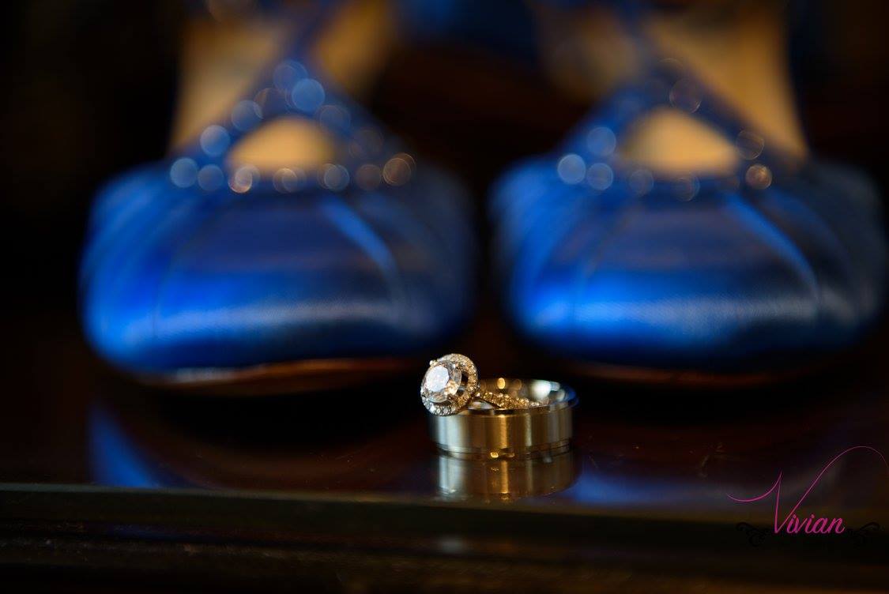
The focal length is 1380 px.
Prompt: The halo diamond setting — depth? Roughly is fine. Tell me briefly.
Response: About 216 mm from the camera.

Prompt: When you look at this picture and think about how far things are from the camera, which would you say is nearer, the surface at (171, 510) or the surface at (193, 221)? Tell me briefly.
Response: The surface at (171, 510).

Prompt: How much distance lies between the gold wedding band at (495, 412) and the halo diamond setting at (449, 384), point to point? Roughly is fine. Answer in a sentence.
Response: I get 9 mm.

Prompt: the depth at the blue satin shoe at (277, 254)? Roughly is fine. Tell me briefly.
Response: 240 mm, roughly.

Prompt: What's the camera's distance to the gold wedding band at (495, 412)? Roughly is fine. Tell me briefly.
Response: Close to 216 mm.

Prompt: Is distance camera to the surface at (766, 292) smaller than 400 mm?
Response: Yep.

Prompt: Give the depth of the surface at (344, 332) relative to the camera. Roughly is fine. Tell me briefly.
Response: Somewhere near 233 mm.

